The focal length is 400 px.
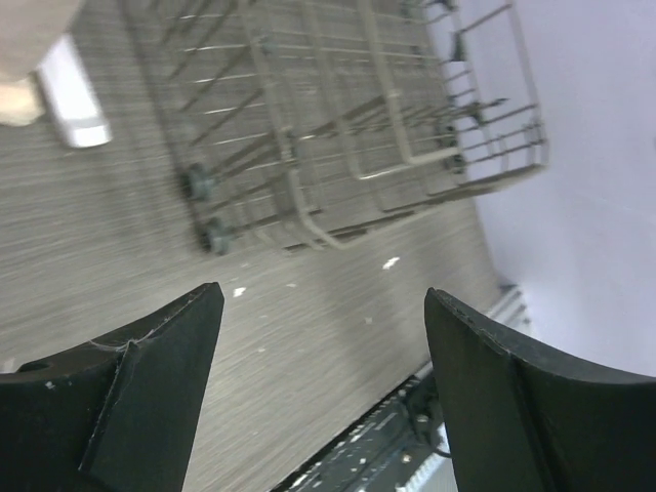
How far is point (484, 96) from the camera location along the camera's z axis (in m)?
0.733

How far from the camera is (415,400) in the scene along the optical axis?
1.741 ft

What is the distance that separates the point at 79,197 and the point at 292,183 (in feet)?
0.599

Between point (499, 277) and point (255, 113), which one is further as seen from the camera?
point (499, 277)

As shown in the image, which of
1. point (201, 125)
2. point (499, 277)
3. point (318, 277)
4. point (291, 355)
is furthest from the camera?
point (499, 277)

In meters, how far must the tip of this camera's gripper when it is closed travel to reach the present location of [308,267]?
0.306

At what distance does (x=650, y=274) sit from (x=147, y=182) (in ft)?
2.457

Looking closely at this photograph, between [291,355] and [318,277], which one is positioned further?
[318,277]

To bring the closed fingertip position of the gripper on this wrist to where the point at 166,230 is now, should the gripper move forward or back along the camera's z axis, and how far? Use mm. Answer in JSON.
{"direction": "forward", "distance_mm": 206}

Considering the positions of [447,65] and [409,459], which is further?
[447,65]

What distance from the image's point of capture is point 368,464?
1.532 feet

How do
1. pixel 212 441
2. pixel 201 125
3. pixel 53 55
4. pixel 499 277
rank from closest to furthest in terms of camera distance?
pixel 53 55, pixel 212 441, pixel 201 125, pixel 499 277

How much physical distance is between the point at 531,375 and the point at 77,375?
79 millimetres

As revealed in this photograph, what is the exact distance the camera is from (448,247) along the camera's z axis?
0.653 metres

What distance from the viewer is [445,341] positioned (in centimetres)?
12.3

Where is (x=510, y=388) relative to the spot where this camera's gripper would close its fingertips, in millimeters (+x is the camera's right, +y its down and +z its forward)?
(39, 12, -69)

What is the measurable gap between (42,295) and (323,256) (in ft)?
0.901

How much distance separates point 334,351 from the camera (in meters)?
0.462

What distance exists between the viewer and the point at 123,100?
348 mm

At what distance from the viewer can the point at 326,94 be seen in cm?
51.9

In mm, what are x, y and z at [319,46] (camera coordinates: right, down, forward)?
(-12, -264, 523)

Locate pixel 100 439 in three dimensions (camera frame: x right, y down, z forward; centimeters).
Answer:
(-4.0, 3.4, 7.0)

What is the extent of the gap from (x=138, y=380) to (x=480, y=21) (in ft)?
2.659

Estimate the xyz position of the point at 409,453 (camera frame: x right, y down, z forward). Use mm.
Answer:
(105, 266, 514)

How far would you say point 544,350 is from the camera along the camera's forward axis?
8.8 centimetres

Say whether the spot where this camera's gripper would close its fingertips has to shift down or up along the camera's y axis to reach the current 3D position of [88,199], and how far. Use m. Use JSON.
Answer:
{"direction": "up", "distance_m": 0.055}

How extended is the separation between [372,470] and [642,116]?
0.630m
